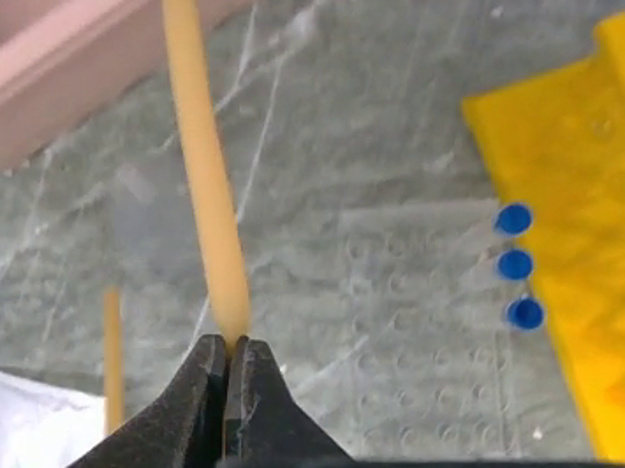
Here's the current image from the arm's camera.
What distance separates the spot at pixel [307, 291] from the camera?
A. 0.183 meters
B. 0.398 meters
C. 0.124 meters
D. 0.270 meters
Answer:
B
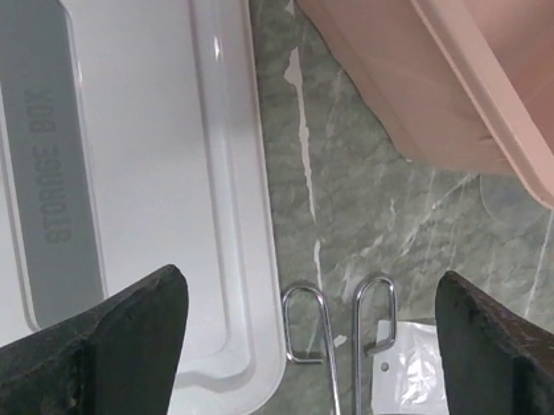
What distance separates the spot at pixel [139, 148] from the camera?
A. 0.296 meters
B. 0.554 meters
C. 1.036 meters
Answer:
A
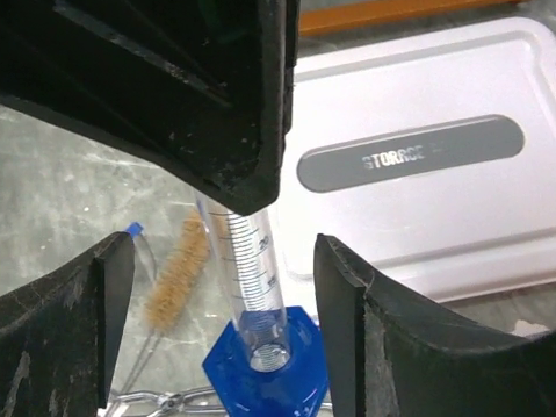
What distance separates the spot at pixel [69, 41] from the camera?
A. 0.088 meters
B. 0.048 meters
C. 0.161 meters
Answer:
A
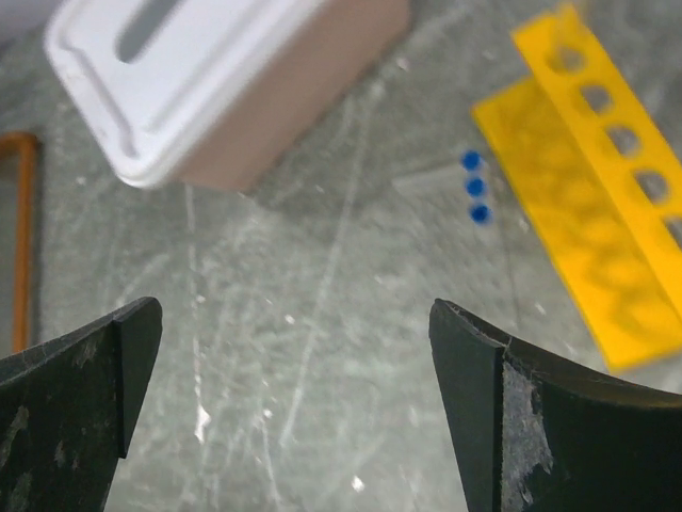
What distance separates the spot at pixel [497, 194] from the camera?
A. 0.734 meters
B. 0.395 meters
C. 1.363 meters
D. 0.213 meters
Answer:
B
